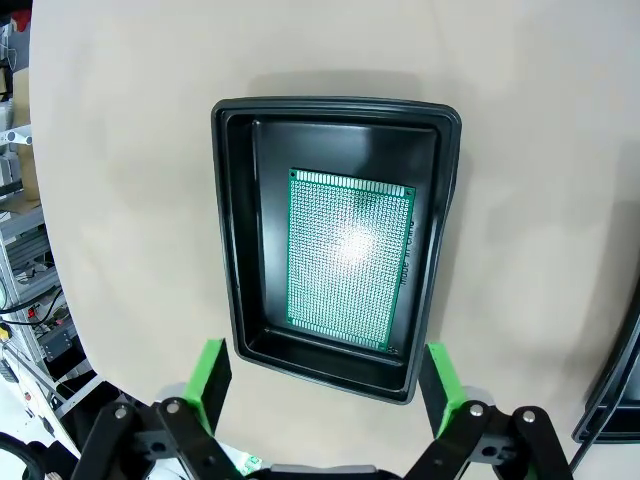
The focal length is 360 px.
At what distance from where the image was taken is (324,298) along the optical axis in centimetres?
25.3

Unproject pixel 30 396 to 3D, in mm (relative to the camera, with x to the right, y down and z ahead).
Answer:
(-1438, 731, 1239)

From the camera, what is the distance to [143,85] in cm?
24.1

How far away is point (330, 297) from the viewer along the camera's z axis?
0.25m

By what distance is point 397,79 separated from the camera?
0.18 meters

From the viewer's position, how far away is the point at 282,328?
0.28 metres

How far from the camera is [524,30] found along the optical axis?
0.474 feet

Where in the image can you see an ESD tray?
[233,231]

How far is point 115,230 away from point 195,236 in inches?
4.30

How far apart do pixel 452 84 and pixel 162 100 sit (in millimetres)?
206

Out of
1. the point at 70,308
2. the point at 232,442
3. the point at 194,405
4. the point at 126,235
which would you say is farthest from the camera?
the point at 70,308

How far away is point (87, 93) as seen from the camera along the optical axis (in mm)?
267

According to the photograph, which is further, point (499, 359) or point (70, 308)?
point (70, 308)

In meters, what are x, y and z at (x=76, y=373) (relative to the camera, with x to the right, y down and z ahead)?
(-1.797, 0.917, 2.093)

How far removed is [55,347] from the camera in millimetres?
1216

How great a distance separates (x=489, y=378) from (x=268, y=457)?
0.28m

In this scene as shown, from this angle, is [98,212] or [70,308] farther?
[70,308]

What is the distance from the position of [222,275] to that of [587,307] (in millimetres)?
271
